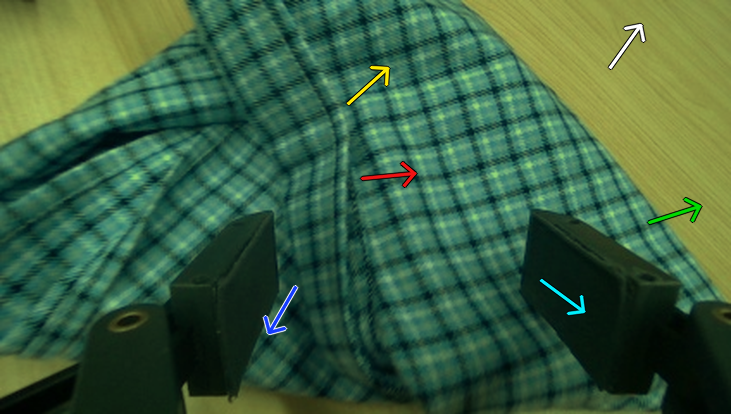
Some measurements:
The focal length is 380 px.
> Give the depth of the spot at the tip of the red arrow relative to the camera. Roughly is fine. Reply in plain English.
Looking through the camera, the spot at the tip of the red arrow is about 106 mm away.
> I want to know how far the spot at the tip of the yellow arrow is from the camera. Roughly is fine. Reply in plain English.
The z-distance from the camera to the spot at the tip of the yellow arrow is 115 mm.
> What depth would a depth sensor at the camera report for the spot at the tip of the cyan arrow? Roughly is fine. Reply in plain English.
The spot at the tip of the cyan arrow appears at a camera distance of 67 mm.
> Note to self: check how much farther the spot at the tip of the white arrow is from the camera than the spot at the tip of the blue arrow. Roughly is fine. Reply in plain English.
The spot at the tip of the white arrow sits deeper in the scene than the spot at the tip of the blue arrow, by 133 mm.
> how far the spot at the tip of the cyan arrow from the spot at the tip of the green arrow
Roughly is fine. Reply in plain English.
The distance separating the spot at the tip of the cyan arrow and the spot at the tip of the green arrow is roughly 167 mm.
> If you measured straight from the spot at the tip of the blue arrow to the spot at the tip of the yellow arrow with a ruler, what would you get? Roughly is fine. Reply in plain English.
The distance of the spot at the tip of the blue arrow from the spot at the tip of the yellow arrow is about 86 mm.
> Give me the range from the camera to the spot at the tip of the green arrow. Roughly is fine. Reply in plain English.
From the look of it, the spot at the tip of the green arrow is 180 mm from the camera.
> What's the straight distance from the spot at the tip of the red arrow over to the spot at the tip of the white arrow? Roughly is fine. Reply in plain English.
The real-world distance between the spot at the tip of the red arrow and the spot at the tip of the white arrow is approximately 237 mm.
